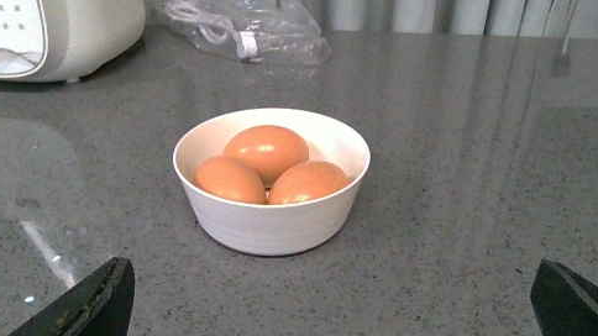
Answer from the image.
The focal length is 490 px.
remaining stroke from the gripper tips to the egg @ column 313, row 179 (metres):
0.162
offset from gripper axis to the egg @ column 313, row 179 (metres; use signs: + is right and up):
[0.007, -0.078]
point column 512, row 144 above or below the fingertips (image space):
above
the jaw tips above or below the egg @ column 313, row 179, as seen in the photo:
below
